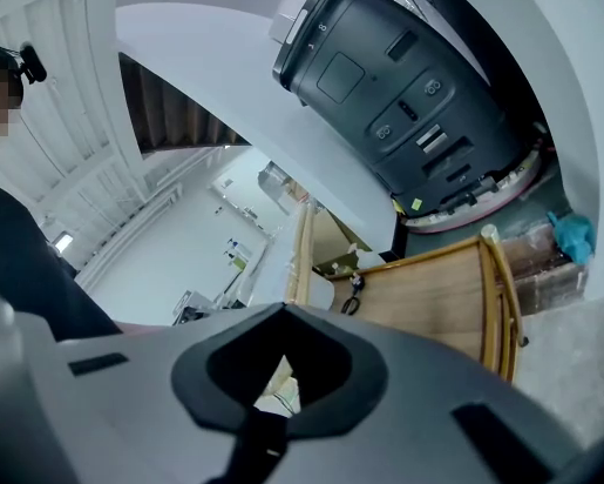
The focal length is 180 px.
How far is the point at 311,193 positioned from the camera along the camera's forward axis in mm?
784

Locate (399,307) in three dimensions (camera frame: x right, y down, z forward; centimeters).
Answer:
(19.0, 13.0, 32.2)

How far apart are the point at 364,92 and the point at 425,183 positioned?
41.5 cm

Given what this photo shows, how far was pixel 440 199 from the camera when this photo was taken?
610 mm

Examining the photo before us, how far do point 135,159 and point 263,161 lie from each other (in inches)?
80.88

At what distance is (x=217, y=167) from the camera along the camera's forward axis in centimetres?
290.0

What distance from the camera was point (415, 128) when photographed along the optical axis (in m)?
0.48

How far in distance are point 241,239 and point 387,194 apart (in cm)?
253.3

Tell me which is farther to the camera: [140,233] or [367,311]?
[140,233]

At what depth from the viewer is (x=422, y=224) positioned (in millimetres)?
727

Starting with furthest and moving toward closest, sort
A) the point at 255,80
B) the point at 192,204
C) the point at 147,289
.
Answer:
the point at 192,204, the point at 147,289, the point at 255,80

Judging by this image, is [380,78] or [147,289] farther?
[147,289]

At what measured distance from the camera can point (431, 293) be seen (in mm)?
278

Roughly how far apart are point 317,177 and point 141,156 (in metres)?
2.07

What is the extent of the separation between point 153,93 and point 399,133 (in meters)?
2.05

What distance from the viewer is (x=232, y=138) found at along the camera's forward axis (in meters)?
1.95

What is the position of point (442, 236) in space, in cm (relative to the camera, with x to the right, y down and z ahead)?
(63.0, -0.9, 68.7)

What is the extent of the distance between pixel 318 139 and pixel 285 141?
8.42 inches

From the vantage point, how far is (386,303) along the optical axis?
355 millimetres

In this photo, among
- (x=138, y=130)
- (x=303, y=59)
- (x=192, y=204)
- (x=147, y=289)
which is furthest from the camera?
(x=192, y=204)

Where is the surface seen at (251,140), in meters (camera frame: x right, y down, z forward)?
(-0.225, -0.453, 0.696)

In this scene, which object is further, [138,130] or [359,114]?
[138,130]

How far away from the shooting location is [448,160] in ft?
1.64
